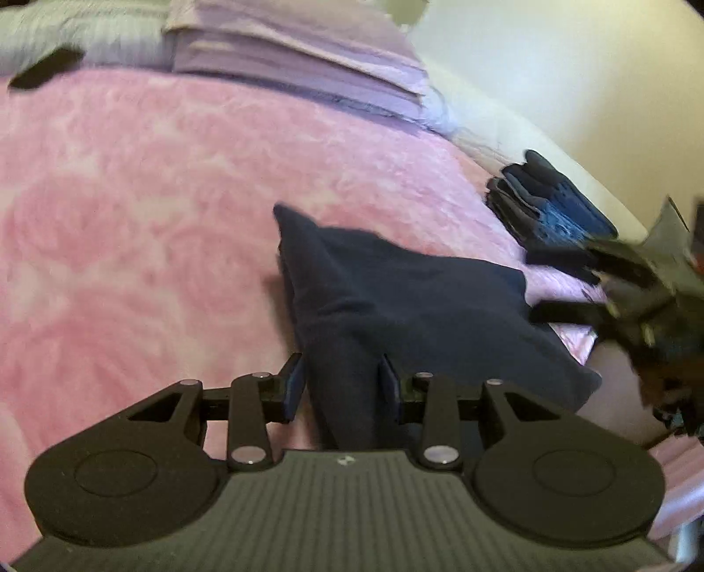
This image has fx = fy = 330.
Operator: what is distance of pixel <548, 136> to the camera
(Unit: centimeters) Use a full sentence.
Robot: Pixel <548, 136> appears at a camera distance of 105.1 cm.
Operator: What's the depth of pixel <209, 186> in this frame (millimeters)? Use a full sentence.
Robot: The camera is separated from pixel <209, 186> by 301 mm.
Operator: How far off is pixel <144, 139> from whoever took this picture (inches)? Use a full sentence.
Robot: In camera coordinates, pixel <144, 139> has a depth of 12.4 in.
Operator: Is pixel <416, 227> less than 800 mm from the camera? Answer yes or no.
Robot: Yes.
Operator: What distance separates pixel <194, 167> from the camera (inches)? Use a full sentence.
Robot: The distance from the camera to pixel <194, 167> is 12.3 in.
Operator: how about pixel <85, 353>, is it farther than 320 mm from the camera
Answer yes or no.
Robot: No.
